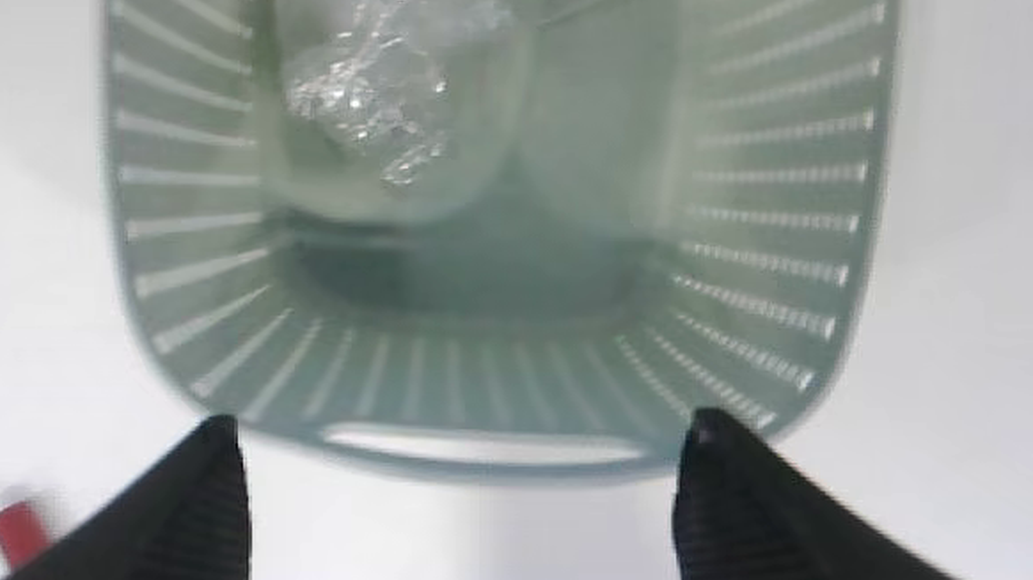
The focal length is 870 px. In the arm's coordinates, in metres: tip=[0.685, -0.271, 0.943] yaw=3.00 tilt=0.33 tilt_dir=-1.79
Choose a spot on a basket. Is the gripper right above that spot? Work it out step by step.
Basket: pixel (785, 217)
Going straight down, the gripper lands at: (440, 290)
Offset right in the picture ≈ 0.086 m
Offset up in the picture ≈ 0.024 m
Picture right, in the arm's axes = (cos(yaw), sin(yaw)) = (cos(3.00), sin(3.00)) = (-0.990, 0.141)
Picture up, in the arm's axes = (-sin(yaw), cos(yaw)) = (-0.141, -0.990)
Move = offset right · picture right + offset up · picture up = 0.086 · (-0.990, 0.141) + 0.024 · (-0.141, -0.990) = (-0.089, -0.012) m
Target = tip + move = (0.685, -0.271) + (-0.089, -0.012) = (0.596, -0.283) m
Length of the move = √((-0.089)² + (-0.012)²) = 0.090 m
Lined up (within 0.02 m)? 0.090 ≥ 0.02, so no
